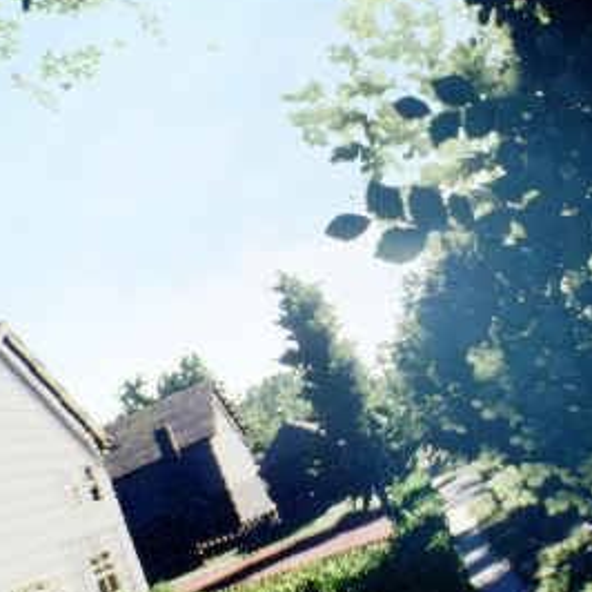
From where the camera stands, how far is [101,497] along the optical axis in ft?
92.4

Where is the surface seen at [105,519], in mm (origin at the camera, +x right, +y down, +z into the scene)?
(-6980, 8406, 27556)

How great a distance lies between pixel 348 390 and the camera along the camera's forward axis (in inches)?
1541

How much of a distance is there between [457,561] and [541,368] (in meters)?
11.6

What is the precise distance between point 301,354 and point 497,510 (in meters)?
19.6

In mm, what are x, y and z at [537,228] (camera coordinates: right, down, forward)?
(649, -180, 1839)

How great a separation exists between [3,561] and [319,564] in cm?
1118

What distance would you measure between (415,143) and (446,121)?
1242 mm

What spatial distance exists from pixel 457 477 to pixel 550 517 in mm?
20543

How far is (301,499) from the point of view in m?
42.6

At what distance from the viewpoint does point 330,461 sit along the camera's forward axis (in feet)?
129

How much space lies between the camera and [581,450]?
2.85 metres

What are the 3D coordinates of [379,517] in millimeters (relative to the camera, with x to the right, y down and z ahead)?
(4366, 11061, 35501)

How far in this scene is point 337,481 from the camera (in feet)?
129

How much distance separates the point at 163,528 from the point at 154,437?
609cm

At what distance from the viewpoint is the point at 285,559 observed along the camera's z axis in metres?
31.6

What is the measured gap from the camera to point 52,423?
26914 mm

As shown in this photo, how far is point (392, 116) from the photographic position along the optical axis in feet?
10.1
